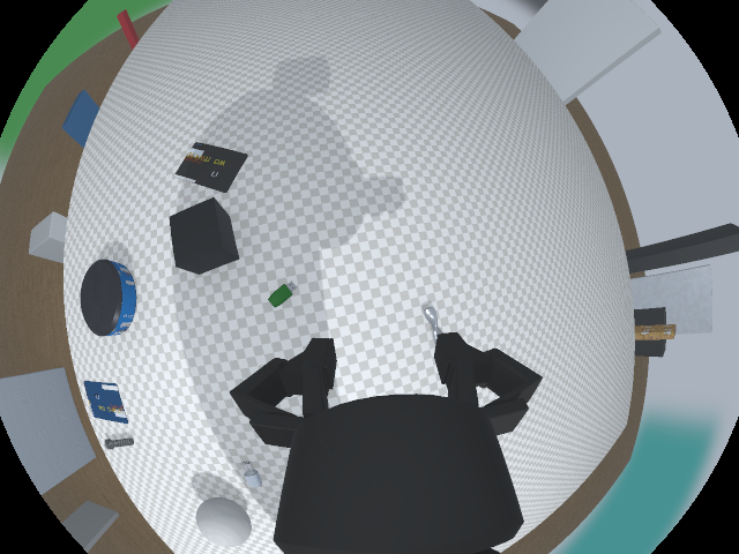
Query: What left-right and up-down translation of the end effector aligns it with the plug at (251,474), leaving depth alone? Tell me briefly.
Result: 5.3 inches left and 7.4 inches down, roughly.
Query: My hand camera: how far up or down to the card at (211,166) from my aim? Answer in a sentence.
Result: That's 3.9 inches up, gripper frame.
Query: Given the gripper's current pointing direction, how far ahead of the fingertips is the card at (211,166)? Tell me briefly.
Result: Roughly 6.6 inches.
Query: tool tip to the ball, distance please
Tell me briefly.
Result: Something like 10.6 inches.
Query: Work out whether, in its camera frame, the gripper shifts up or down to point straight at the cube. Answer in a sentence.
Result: Shift up, then it points at the cube.
